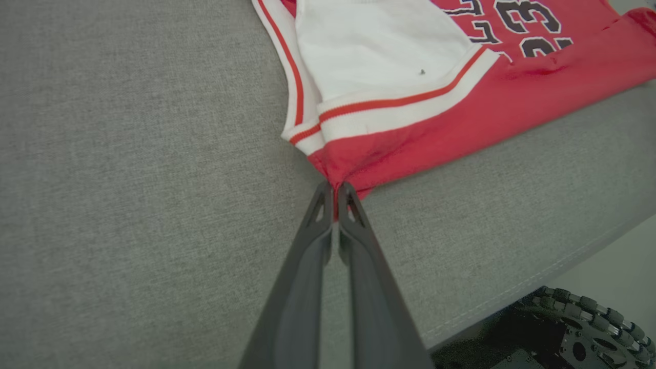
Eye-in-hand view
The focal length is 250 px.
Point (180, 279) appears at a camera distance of 124 millimetres.
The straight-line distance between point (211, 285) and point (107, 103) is 118 millimetres.
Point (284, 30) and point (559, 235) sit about 251 millimetres from each other.
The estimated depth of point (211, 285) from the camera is 126 millimetres.
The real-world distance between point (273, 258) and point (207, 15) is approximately 167 millimetres.
